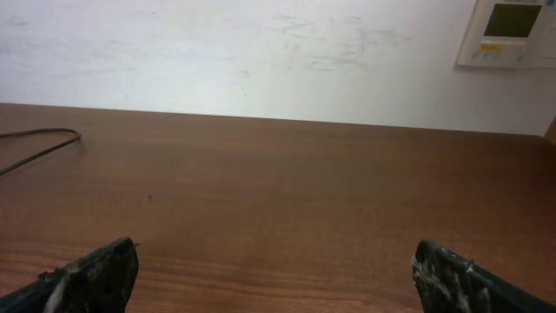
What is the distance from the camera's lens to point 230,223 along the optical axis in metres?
0.345

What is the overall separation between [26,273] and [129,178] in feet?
0.543

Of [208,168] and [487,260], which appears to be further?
[208,168]

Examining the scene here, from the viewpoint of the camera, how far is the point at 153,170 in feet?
1.429

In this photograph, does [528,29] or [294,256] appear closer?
[294,256]

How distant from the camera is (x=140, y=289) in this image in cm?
26.4

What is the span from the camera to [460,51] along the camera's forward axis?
54.1cm

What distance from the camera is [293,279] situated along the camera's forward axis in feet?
0.919

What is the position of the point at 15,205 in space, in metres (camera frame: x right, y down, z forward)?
(-0.331, 0.064, 0.355)

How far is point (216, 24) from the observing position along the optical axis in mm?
541

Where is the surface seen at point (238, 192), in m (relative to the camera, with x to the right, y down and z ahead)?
(-0.052, 0.053, 0.399)

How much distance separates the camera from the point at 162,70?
0.590m

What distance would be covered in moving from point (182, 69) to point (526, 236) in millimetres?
625

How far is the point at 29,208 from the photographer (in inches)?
13.90

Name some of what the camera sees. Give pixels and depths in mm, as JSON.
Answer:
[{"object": "white wall", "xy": [260, 52], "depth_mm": 563}, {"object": "thermostat panel", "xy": [512, 31], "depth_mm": 512}]

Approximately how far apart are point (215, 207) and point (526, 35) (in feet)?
2.064

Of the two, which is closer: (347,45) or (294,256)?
(294,256)

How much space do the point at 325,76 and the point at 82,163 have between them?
46.5 cm
